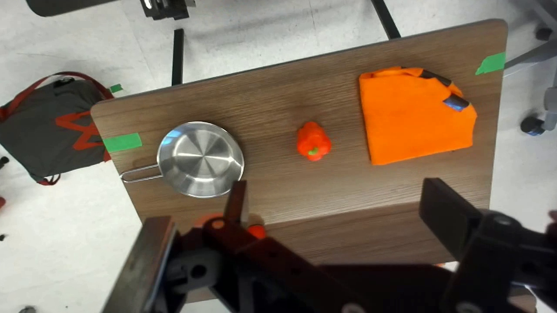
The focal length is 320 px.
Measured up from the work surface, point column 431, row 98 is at 1.7 cm.
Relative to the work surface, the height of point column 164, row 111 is 0.0 cm.
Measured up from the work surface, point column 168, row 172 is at 2.1 cm.
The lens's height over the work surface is 48.0 cm.
